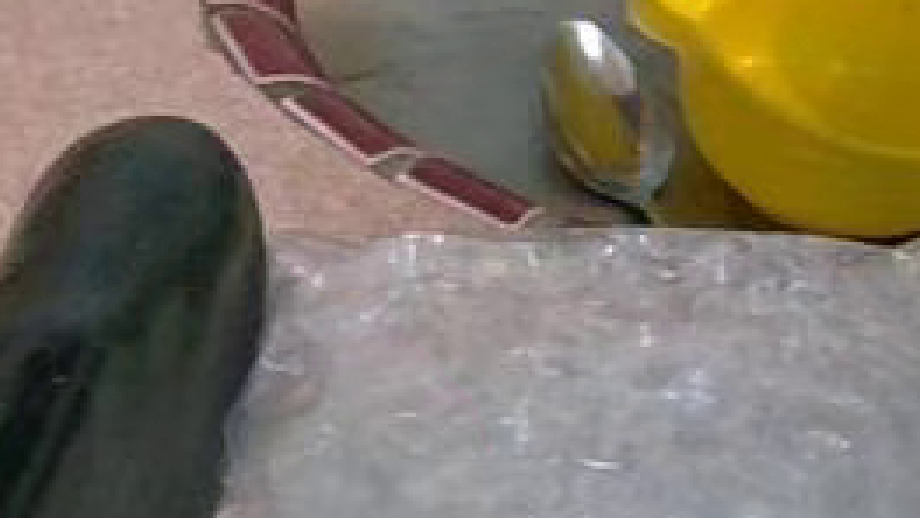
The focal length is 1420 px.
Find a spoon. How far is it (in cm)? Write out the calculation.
Location: (610, 127)
Endpoints: (550, 52), (655, 192)
Apparent span = sqrt((655 - 550)^2 + (192 - 52)^2) = 175 px
Physical span: about 5.3 cm
Distance = focal length * physical span / apparent span = 1420 * 5.3 / 175 = 43.0 cm
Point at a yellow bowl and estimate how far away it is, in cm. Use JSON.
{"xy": [858, 92], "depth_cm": 39.5}
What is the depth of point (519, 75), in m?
0.450
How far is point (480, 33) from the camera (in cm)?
45.8
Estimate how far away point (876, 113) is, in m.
0.394
